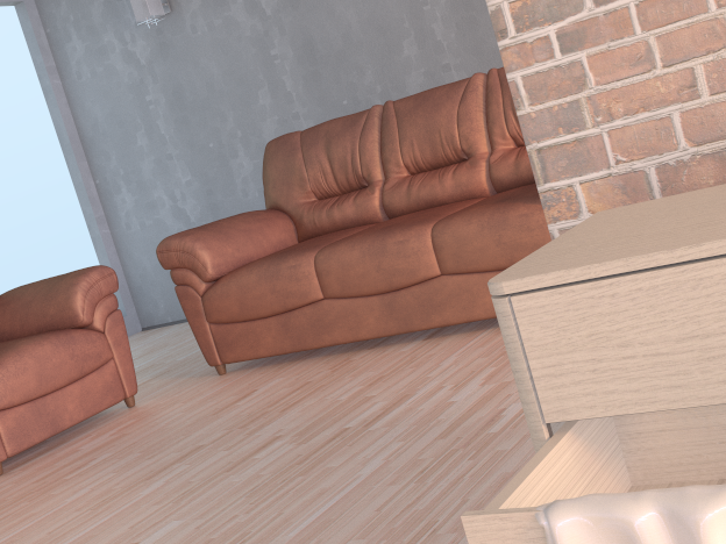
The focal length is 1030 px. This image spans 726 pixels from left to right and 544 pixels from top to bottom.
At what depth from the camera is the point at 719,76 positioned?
4.40ft

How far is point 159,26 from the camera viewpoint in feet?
21.4

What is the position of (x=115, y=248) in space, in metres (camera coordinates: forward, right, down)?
(7.22, -1.69, -0.17)

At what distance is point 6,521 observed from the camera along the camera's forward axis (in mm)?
3244

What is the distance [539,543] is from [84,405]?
11.9 feet

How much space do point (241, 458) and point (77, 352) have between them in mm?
1394

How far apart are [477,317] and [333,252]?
66 cm

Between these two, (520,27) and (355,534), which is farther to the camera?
(355,534)

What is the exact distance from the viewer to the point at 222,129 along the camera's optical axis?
6472 millimetres

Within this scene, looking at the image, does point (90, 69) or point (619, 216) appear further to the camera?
point (90, 69)

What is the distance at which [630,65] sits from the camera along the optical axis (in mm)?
1402

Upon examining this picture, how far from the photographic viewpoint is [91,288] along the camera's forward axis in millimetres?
4392

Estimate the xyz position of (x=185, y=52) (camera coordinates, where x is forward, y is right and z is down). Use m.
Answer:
(6.47, -1.10, -1.36)

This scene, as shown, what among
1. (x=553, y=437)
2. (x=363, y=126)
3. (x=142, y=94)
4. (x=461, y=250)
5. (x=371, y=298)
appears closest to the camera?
(x=553, y=437)

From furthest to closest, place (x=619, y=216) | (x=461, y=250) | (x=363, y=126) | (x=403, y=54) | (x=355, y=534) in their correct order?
(x=403, y=54) > (x=363, y=126) > (x=461, y=250) > (x=355, y=534) > (x=619, y=216)

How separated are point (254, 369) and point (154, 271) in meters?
2.74

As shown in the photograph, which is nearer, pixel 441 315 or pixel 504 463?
pixel 504 463

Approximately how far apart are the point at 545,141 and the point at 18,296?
359cm

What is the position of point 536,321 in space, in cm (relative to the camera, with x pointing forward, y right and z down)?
(107, 18, 5)

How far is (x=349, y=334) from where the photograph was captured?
164 inches

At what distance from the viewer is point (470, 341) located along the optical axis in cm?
378

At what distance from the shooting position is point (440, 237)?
12.6 feet

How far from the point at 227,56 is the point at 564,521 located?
5750 mm
